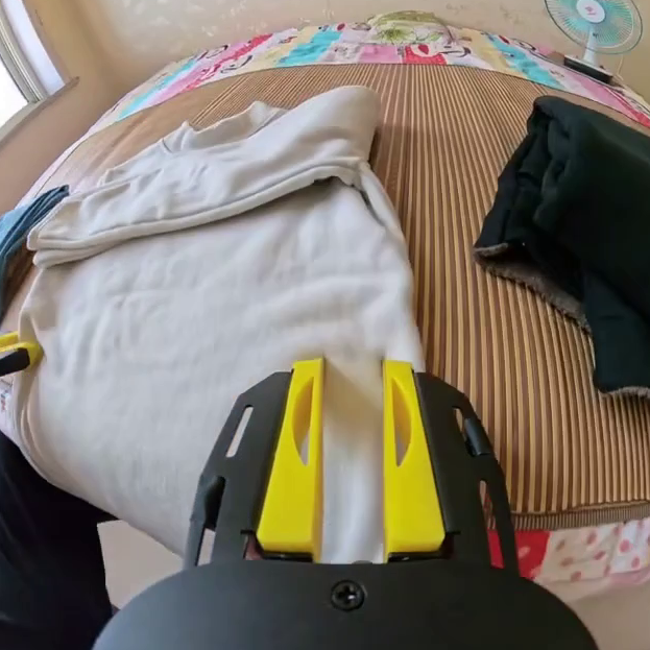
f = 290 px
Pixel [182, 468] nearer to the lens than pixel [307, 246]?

Yep.

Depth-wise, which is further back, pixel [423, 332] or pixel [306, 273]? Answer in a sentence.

Pixel [306, 273] sits farther back.

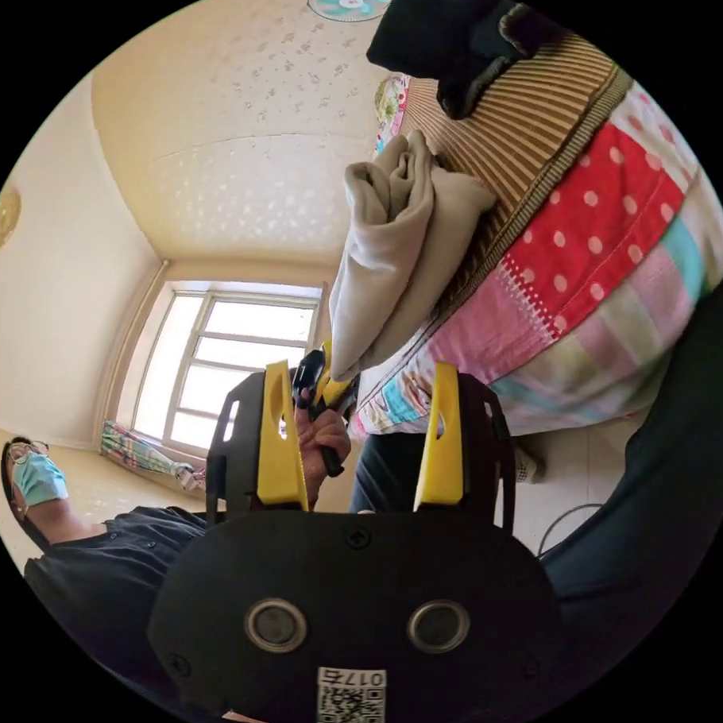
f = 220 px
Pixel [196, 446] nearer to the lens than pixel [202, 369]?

Yep.

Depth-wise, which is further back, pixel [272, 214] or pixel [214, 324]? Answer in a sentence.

Pixel [214, 324] sits farther back.

